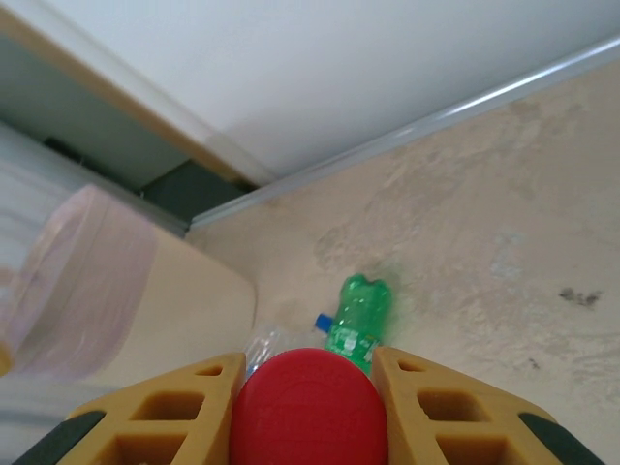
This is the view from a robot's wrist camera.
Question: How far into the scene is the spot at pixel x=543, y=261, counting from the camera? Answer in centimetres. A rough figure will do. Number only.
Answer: 38

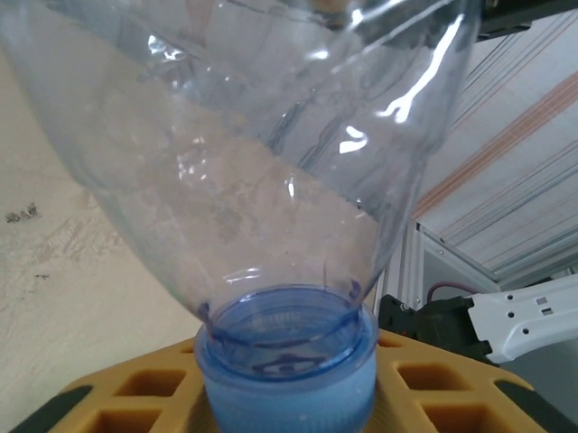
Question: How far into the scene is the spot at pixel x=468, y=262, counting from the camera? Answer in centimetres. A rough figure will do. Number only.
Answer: 71

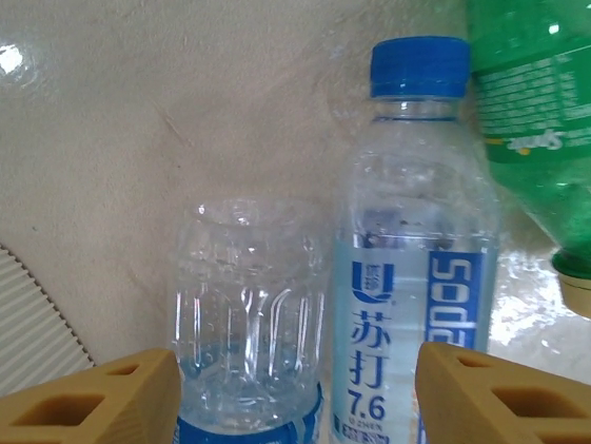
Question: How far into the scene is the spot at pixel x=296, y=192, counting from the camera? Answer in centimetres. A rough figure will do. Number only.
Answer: 18

